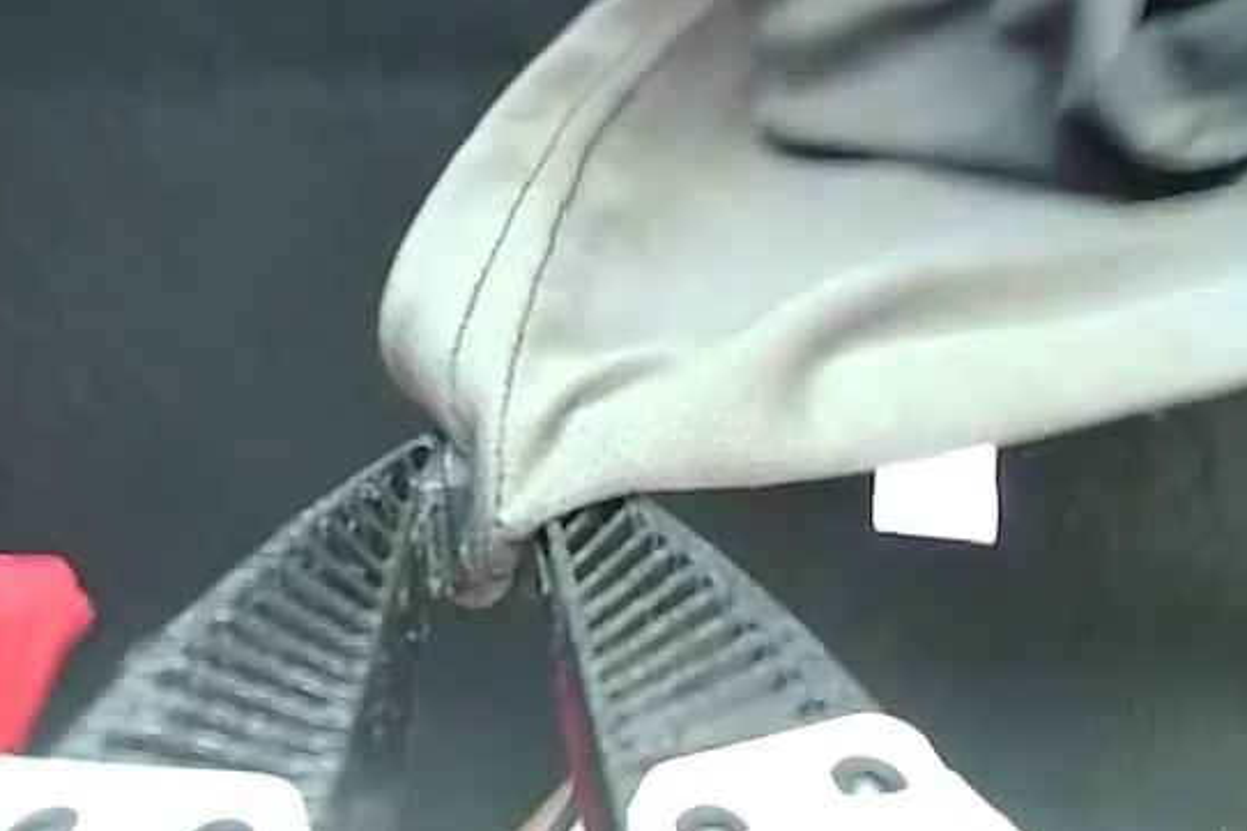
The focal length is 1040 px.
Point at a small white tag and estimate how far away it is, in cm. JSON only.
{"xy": [937, 493], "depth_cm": 27.3}
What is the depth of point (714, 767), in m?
0.079
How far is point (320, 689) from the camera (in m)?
0.089
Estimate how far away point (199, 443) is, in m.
0.313
